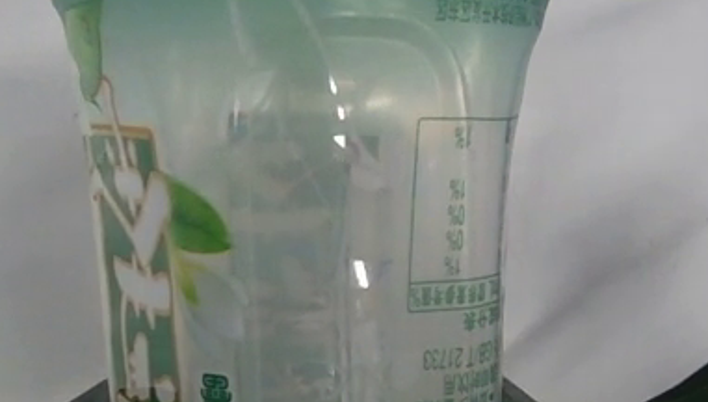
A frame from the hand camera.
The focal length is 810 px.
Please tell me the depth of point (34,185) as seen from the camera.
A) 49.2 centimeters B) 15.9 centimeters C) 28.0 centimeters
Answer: C
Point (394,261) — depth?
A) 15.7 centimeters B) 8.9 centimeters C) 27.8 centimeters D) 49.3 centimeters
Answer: B
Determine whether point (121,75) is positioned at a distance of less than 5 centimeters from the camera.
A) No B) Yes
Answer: A
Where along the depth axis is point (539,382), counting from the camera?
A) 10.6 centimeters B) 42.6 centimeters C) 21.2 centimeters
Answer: B
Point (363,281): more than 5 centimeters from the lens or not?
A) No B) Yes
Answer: B
